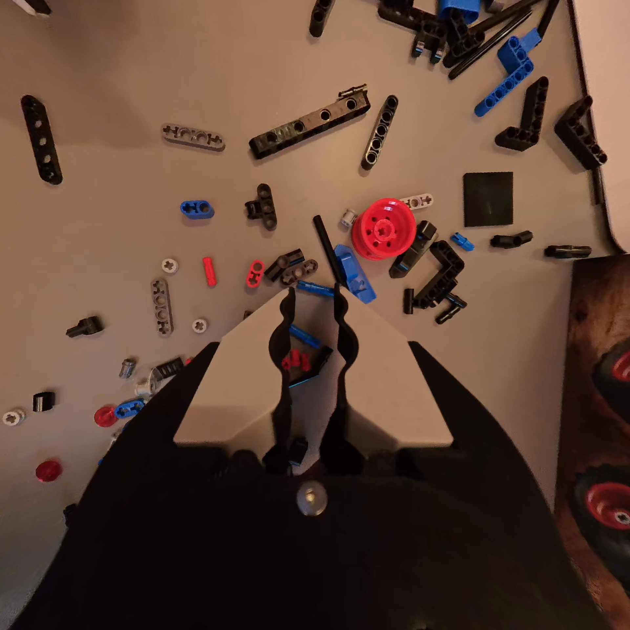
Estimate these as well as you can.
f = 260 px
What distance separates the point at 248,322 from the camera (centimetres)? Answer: About 10.3 cm.
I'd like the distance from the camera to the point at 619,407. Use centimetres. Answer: Approximately 15.4 cm.
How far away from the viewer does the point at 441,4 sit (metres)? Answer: Approximately 0.148 m.
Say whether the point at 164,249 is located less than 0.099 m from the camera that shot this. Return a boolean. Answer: false
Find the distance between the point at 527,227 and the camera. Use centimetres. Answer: It's 17.4 cm away.
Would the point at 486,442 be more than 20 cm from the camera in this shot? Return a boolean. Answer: false
